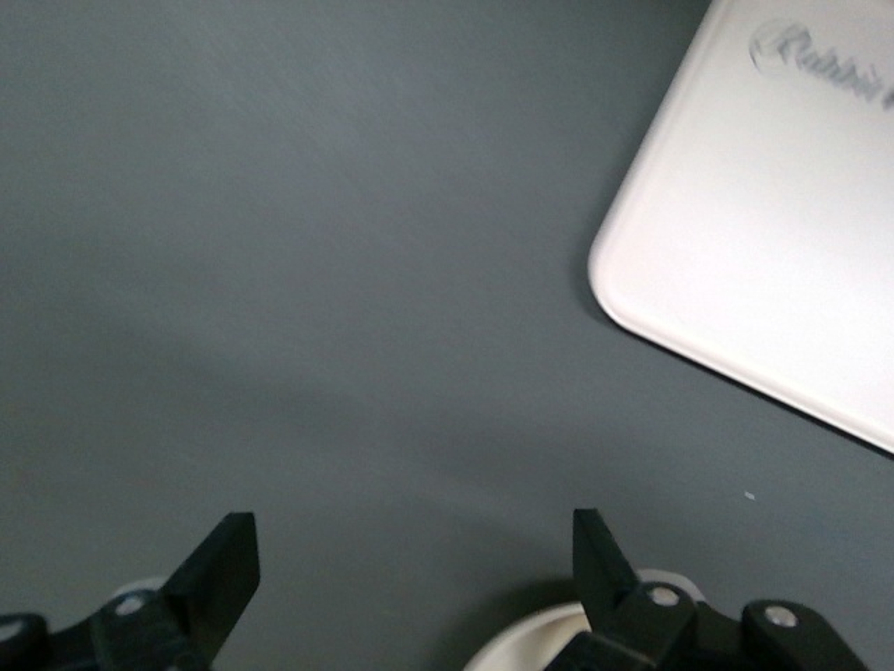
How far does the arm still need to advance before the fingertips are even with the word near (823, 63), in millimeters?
approximately 142mm
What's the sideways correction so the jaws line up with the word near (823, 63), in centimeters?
20.9cm right
